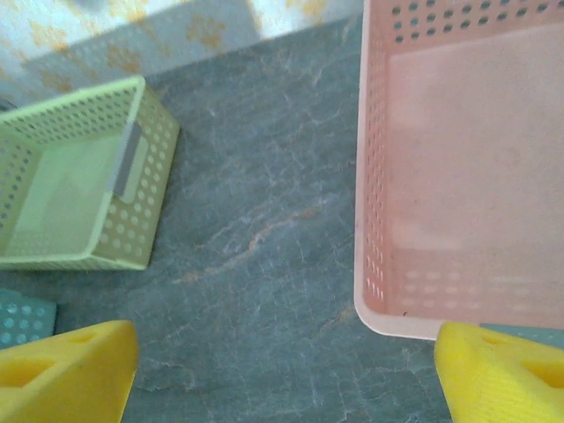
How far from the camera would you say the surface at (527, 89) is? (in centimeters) Roughly 29.5 centimeters.
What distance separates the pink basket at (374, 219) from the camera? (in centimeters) Roughly 25.3 centimeters.
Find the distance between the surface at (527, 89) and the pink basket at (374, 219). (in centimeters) Roughly 18.7 centimeters.
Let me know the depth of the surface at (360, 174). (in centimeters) Roughly 23.1 centimeters.
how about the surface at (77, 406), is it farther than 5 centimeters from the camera Yes.
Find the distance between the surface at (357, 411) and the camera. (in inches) Roughly 10.0 inches.
